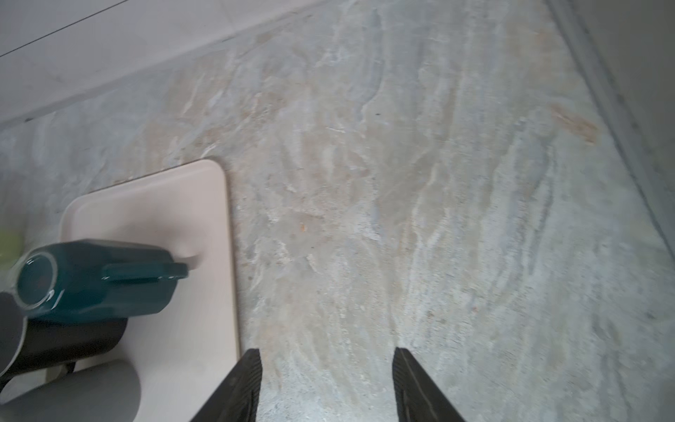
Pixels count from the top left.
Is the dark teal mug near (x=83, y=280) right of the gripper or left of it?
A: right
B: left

B: left

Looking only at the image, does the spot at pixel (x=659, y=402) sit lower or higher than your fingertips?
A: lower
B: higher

A: lower

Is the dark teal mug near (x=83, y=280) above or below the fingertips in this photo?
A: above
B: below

A: above

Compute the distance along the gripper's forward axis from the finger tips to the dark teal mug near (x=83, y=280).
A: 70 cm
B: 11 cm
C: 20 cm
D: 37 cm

B: 11 cm

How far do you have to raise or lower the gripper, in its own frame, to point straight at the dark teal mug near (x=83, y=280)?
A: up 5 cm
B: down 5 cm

B: down 5 cm

